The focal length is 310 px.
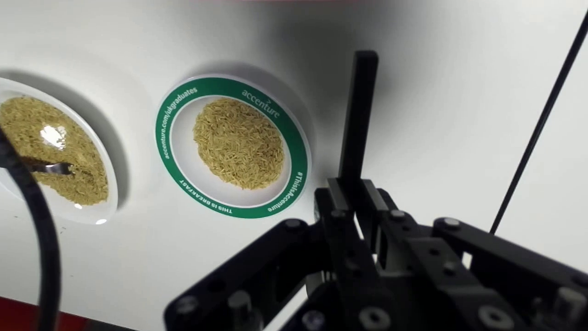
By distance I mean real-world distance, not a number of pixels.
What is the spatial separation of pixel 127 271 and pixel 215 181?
351mm

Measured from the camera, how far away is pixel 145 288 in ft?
1.962

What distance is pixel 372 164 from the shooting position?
1.112 ft

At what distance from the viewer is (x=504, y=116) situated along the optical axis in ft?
0.923

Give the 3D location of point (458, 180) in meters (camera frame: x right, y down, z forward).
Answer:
(0.175, 0.016, 0.326)

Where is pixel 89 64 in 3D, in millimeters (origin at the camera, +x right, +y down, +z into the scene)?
(-226, -114, 356)

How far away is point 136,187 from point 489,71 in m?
0.443

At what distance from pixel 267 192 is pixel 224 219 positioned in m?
0.122

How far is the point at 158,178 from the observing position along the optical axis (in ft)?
1.407

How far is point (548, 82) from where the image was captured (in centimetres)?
25.9

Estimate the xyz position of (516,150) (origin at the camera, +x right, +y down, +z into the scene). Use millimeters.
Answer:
(213, -14, 295)

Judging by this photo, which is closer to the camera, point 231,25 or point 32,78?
point 231,25

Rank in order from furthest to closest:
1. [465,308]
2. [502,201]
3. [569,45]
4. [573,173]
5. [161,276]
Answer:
[161,276] > [502,201] > [573,173] > [569,45] > [465,308]

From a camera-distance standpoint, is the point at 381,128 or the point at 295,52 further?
the point at 381,128

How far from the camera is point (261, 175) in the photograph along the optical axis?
0.352 m

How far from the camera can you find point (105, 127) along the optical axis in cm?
40.1

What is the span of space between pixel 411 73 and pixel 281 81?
4.77 inches

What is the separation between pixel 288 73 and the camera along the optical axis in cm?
30.7

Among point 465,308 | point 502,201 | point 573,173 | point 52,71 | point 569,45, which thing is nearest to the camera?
point 465,308

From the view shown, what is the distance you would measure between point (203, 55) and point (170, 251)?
0.336 metres

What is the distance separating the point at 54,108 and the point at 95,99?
0.051 metres

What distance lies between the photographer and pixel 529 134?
28.4cm

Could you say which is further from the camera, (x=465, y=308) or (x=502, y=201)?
(x=502, y=201)
